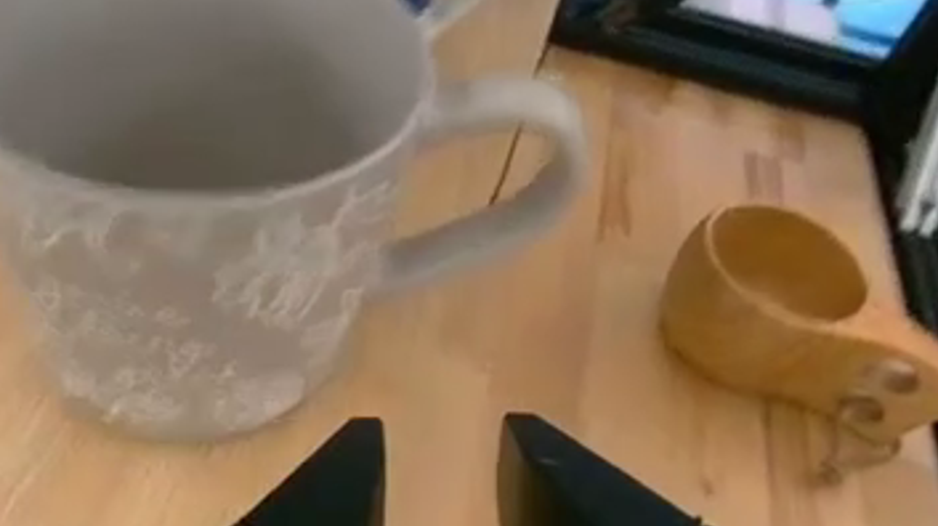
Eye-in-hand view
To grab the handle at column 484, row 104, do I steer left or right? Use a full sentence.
To grasp the handle at column 484, row 104, the jaws have to slide right.

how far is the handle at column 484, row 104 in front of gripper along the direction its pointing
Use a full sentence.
In the pointing direction, the distance still to close between the jaws and the handle at column 484, row 104 is 4.6 inches.

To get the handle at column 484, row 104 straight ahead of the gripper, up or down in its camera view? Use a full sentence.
Aiming the end effector at the handle at column 484, row 104 requires, in the camera image, a move up.

